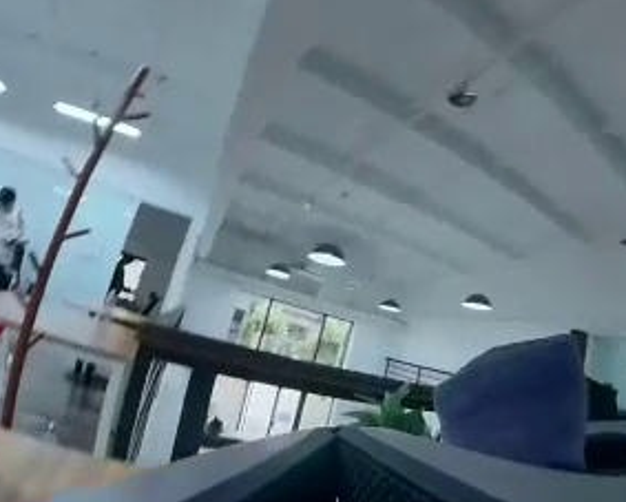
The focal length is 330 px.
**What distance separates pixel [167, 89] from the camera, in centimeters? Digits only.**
412.8

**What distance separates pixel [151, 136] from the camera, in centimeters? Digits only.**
500.3

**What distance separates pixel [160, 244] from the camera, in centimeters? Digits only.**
508.9

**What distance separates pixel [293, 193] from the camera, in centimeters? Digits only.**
570.2

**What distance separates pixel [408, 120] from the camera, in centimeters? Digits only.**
357.1

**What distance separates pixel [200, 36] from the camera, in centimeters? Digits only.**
320.7

